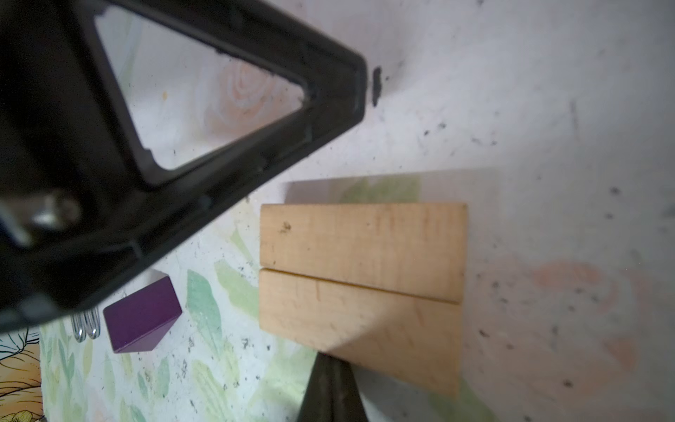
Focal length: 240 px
point column 245, row 381 compared to point column 447, row 138, nearer	point column 447, row 138
point column 567, row 66 compared to point column 92, row 326, nearer	point column 567, row 66
d(point column 567, row 66, point column 577, row 369)	7.3 cm
camera range to point column 394, row 145	8.3 cm
point column 577, row 369 camera distance	6.1 cm
point column 320, row 253 range from camera	8.3 cm
true distance point column 320, row 253 to point column 92, row 326	30.9 cm
